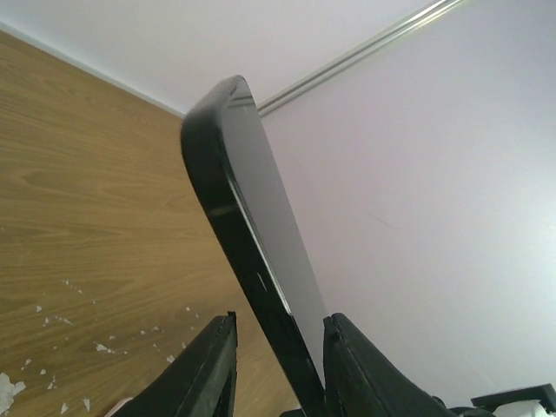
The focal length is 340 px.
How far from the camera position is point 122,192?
53.2 centimetres

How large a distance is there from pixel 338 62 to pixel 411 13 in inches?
7.90

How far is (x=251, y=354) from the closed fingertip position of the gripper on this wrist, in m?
0.618

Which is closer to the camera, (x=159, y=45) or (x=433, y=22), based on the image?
(x=159, y=45)

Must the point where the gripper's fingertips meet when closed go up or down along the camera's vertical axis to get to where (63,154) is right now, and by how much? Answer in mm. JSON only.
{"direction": "up", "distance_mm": 114}

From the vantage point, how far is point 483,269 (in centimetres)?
75.4

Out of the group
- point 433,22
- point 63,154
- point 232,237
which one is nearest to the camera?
point 232,237

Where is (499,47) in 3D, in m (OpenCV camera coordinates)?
(0.502, -0.372, 0.760)

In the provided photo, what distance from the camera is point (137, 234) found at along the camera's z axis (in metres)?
0.526

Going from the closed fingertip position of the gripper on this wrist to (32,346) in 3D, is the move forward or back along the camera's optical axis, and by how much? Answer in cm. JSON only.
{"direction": "forward", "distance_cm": 23.8}

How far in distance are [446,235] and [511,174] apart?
0.627 ft

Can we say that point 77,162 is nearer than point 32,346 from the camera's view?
No

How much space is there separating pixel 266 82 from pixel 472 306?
28.34 inches

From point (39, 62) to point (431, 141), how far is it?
780mm

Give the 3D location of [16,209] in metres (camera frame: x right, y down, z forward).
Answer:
(-0.290, -0.003, 0.374)

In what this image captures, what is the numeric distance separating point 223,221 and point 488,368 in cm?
90.1

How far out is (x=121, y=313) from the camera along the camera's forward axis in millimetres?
440

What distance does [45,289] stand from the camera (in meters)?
0.367

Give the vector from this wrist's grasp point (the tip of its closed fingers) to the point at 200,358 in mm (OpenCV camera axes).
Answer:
(-16, -5, -27)

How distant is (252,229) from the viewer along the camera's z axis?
0.211 feet

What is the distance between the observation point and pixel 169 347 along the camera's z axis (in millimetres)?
488

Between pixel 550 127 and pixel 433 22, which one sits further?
pixel 433 22

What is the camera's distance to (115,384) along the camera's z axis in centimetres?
39.3

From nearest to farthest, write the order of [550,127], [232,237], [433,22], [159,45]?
[232,237], [159,45], [550,127], [433,22]

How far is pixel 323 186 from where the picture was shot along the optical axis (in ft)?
2.923

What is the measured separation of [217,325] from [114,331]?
403 millimetres

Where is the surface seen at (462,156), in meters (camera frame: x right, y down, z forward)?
(0.428, -0.128, 0.780)
